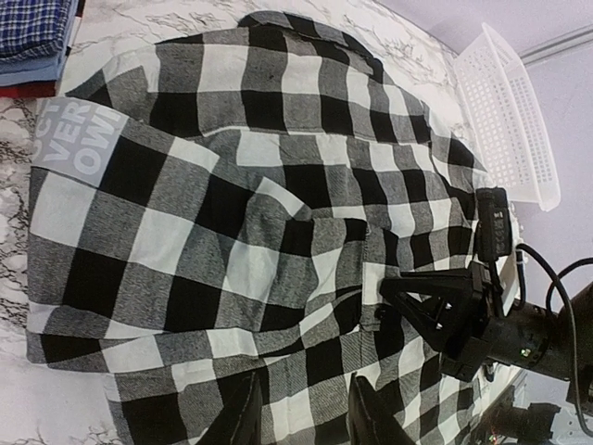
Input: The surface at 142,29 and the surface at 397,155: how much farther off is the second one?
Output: approximately 0.149 meters
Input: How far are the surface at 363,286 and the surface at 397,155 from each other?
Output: approximately 0.167 meters
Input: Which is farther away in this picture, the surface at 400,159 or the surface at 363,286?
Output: the surface at 400,159
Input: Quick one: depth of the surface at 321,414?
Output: approximately 0.248 meters
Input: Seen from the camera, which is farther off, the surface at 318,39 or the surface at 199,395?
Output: the surface at 318,39
